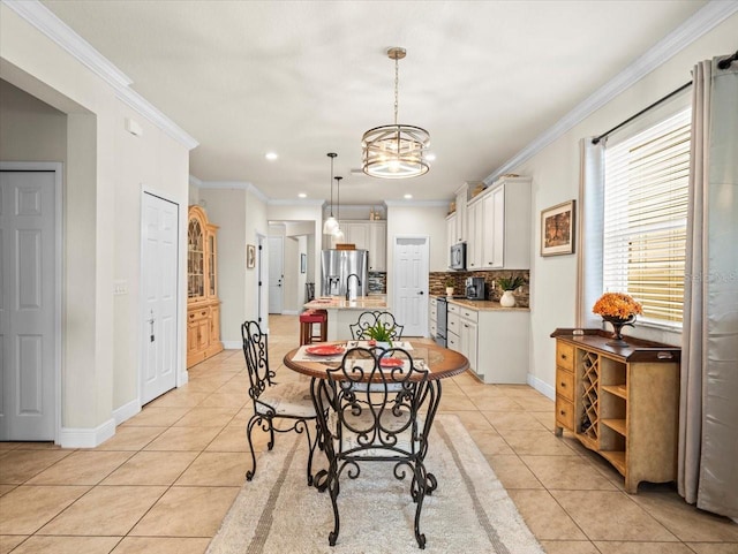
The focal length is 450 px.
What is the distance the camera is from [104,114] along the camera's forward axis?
328cm

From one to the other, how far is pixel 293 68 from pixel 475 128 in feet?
6.61

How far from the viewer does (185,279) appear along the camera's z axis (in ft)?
15.7

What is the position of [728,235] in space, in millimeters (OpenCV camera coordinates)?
(1790, -207, 2246)

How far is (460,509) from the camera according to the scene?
2.37 m

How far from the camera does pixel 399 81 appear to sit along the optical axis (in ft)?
11.1

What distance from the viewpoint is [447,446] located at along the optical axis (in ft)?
10.6

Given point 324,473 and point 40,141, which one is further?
point 40,141

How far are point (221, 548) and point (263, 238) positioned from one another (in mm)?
6776

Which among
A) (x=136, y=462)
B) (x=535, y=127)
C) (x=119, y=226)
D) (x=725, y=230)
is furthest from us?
(x=535, y=127)

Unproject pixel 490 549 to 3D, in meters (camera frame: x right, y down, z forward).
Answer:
(0.55, 1.23, 2.02)

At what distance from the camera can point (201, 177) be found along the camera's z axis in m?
6.77

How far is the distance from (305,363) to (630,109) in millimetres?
2937

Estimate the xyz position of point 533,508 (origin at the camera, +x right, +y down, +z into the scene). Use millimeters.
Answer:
(877, 1236, 2404)

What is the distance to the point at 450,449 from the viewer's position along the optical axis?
3.16 m

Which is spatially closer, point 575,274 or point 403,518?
point 403,518

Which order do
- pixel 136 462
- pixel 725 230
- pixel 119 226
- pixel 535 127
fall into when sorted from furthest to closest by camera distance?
1. pixel 535 127
2. pixel 119 226
3. pixel 136 462
4. pixel 725 230

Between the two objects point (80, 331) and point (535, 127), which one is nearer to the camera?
point (80, 331)

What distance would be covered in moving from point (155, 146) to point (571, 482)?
14.0 feet

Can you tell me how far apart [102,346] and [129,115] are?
189cm

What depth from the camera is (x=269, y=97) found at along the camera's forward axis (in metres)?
3.72

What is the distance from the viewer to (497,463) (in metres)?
2.97

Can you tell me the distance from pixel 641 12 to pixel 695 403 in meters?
2.14
